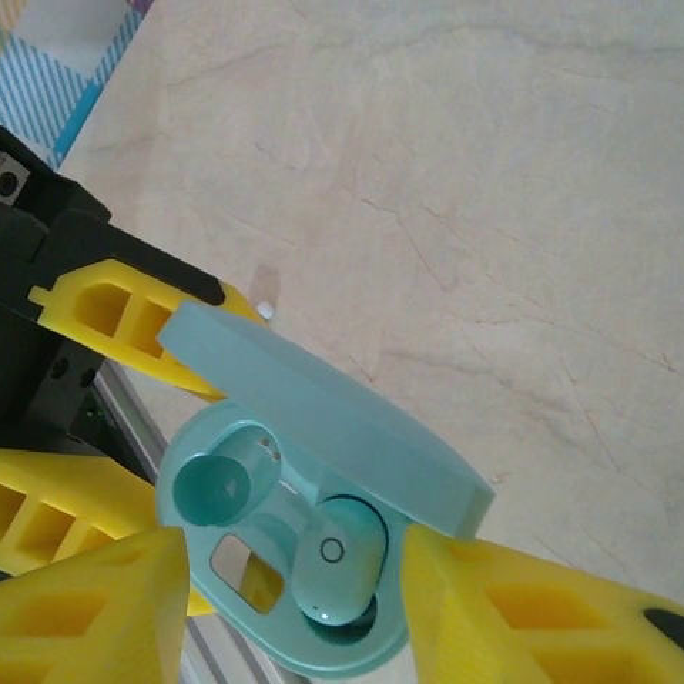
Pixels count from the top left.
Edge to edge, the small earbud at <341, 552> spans fourteen millimetres.
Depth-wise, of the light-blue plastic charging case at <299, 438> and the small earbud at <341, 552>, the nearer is the light-blue plastic charging case.
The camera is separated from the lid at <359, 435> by seventy-one millimetres.
